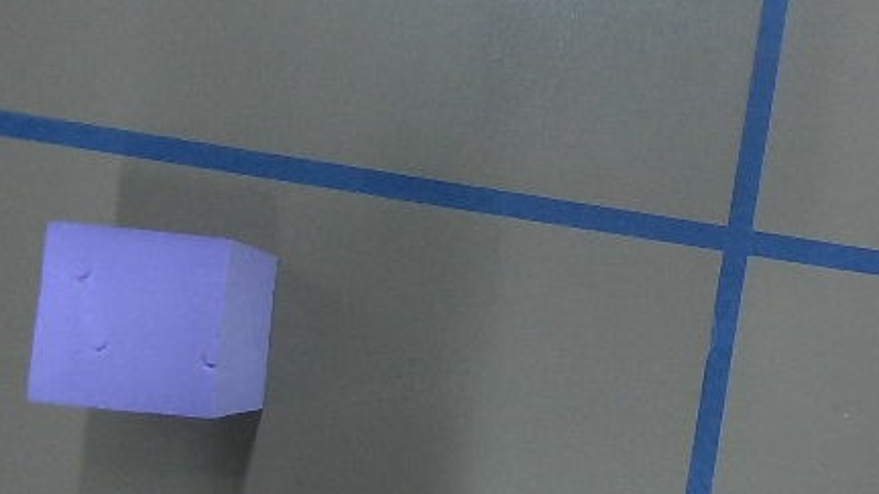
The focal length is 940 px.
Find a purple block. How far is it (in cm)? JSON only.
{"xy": [151, 318], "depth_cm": 31.0}
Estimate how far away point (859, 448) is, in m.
0.376
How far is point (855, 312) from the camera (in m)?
0.378
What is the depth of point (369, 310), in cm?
37.2
